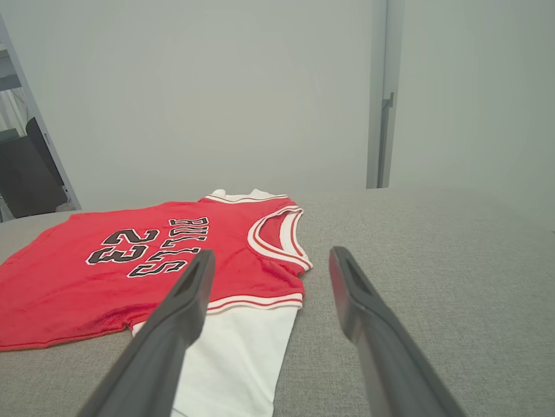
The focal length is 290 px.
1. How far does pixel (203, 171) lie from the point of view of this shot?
0.895 metres
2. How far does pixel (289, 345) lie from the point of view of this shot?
0.236 metres
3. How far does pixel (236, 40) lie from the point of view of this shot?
0.749 metres
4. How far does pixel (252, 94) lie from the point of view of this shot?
0.796 metres
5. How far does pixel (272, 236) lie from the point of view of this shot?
0.385 metres
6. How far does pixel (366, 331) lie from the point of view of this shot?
0.073 metres
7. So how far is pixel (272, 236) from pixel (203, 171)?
0.577 metres
